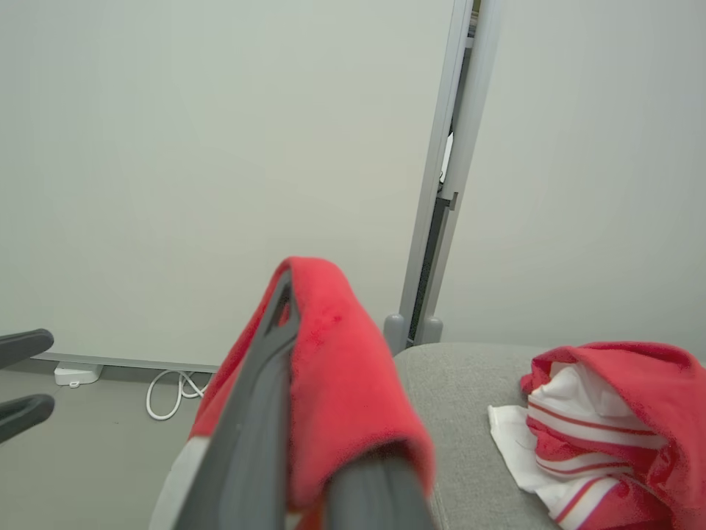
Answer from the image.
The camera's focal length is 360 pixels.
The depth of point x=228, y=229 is 26 inches.
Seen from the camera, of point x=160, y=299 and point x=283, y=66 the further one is point x=160, y=299.
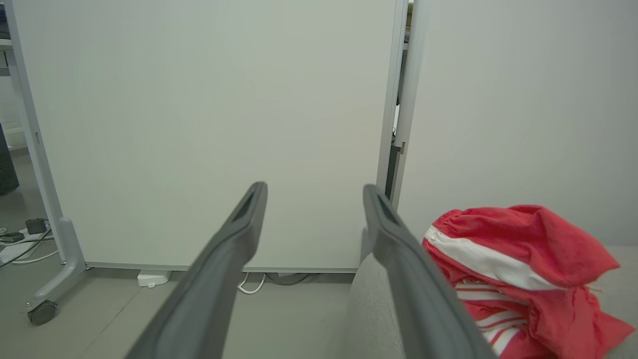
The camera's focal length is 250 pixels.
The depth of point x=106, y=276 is 33 inches.
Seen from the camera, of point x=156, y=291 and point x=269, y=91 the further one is point x=156, y=291.
